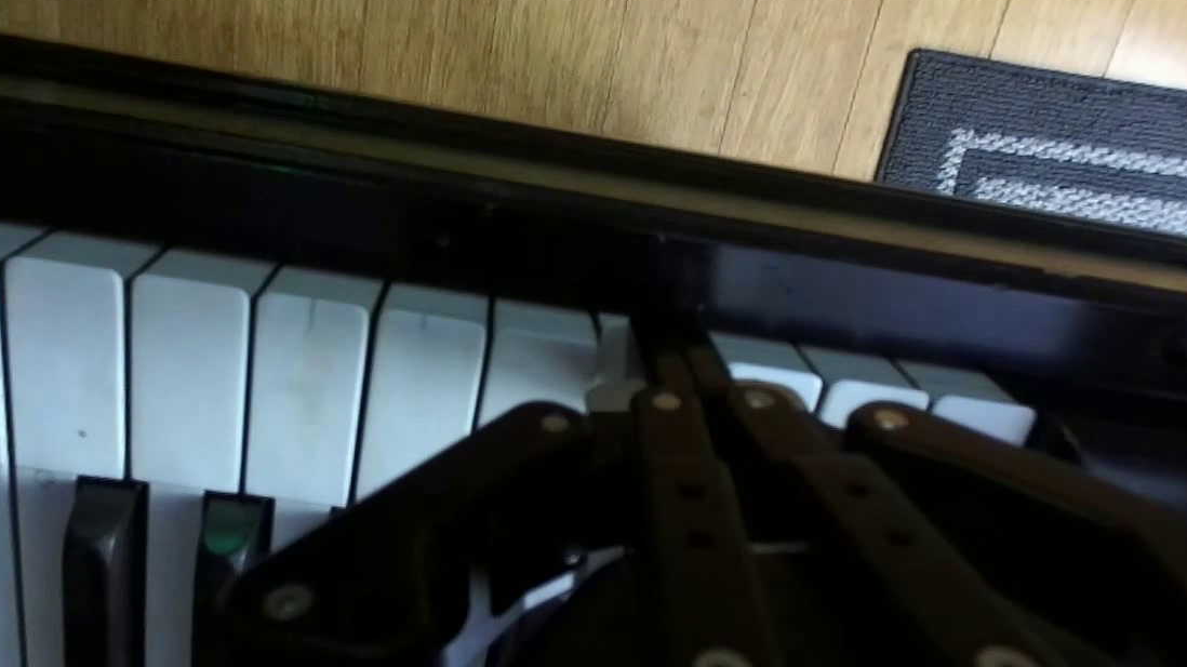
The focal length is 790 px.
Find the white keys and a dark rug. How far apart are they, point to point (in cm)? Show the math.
White keys: at (310, 387), depth ≈ 16.3 cm
Dark rug: at (1062, 128), depth ≈ 89.0 cm
Offset across the image ≈ 68.4 cm
Depth offset = 89.0 − 16.3 = 72.7 cm
Total distance = √(offset across the image² + depth offset²) = √(68.4² + 72.7²) = 99.8 cm
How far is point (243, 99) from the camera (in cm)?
20.5
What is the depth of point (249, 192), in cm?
16.7
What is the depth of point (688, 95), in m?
0.928
